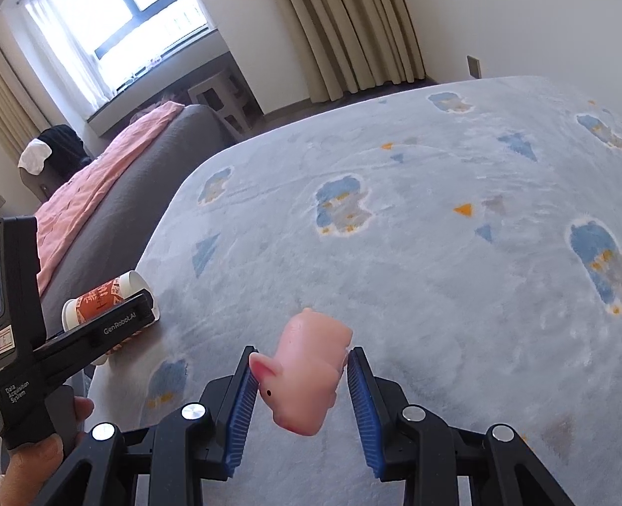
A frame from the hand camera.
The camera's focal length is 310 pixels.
> Is the spot at pixel x=223, y=314 more distant from the camera than 11 centimeters?
yes
> Looking at this photo, what's the depth of the spot at pixel x=330, y=457? Give it in cm.
approximately 13.4 centimeters
> Less than 13 centimeters between the lens and the spot at pixel x=106, y=398?
no
